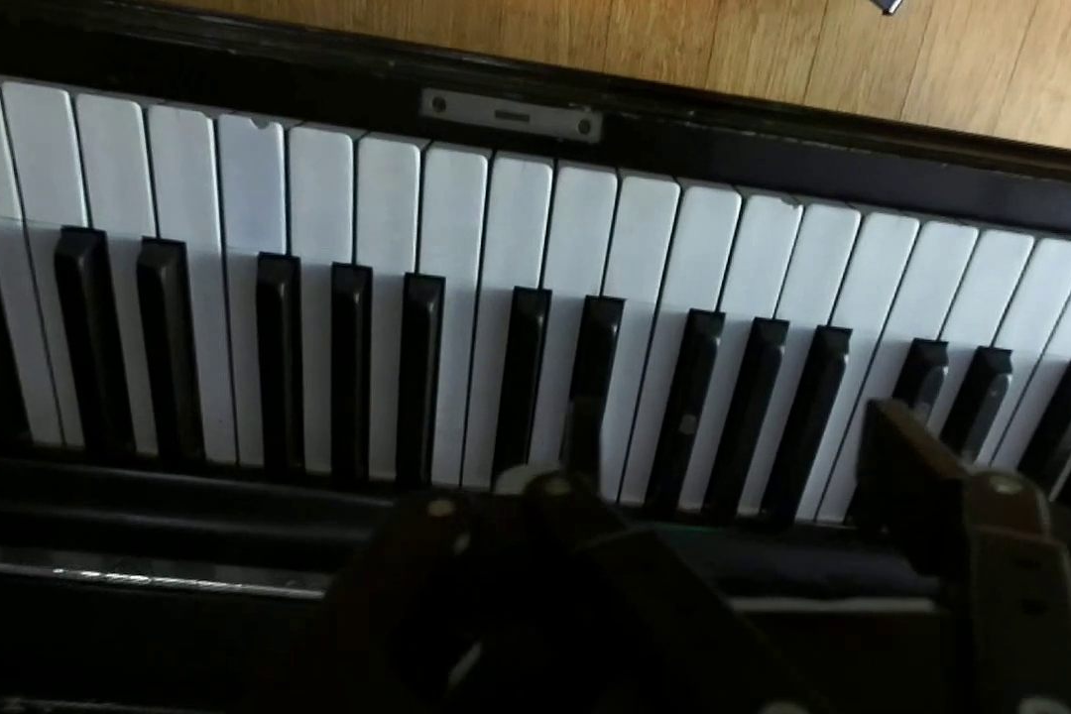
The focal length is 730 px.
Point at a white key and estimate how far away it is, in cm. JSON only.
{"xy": [182, 157], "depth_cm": 25.6}
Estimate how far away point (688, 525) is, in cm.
32.5
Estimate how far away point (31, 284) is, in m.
0.27
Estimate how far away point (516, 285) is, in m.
0.28
